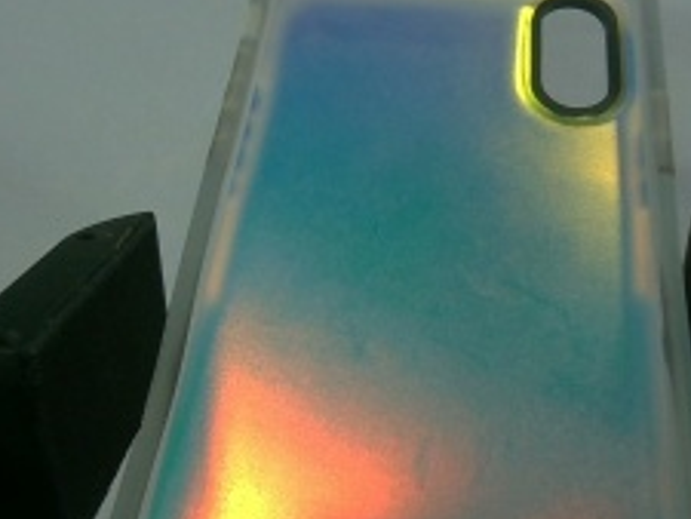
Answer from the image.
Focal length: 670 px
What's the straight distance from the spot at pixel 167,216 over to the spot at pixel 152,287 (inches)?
4 inches.
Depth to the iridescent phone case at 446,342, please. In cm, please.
8 centimeters.
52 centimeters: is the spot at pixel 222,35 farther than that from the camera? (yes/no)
No.
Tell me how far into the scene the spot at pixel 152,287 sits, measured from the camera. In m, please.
0.09 meters.
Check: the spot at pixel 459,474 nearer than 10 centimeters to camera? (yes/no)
Yes.
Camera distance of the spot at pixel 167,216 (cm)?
19 centimeters.
